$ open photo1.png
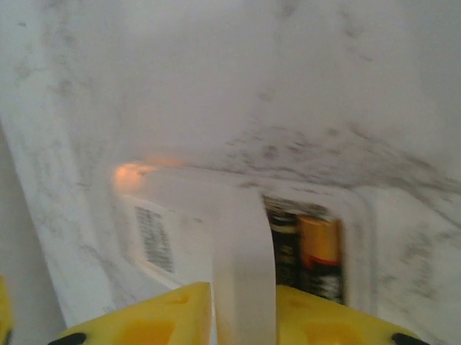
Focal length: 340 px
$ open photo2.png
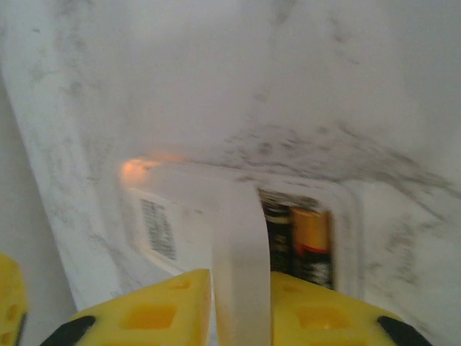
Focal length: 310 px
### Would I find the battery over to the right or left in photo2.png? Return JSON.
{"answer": "right"}

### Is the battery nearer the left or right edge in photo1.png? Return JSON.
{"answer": "right"}

